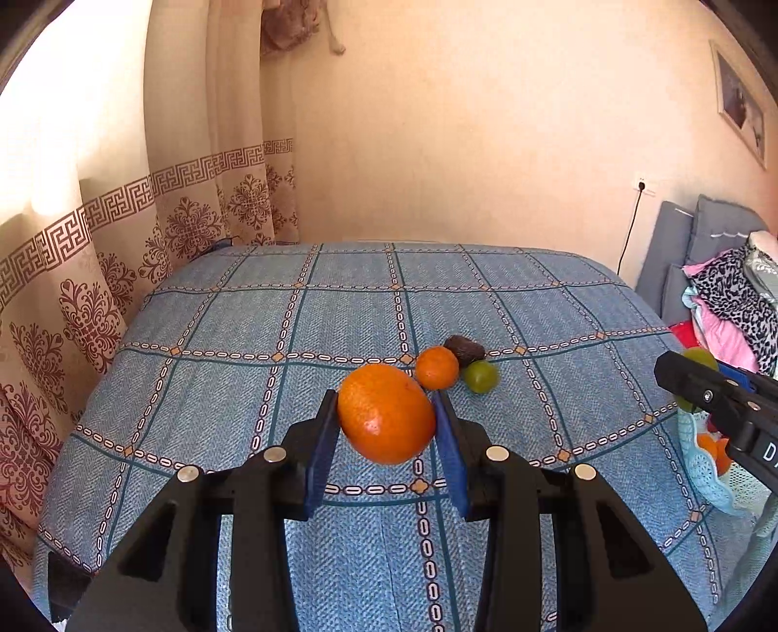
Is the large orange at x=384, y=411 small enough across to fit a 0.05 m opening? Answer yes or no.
yes
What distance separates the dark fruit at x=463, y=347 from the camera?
about 27.0 cm
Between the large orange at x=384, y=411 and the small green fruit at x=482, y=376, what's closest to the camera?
the large orange
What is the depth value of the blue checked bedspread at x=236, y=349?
about 28.6 cm
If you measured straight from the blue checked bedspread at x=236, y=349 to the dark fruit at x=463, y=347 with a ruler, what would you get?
about 22.9 cm
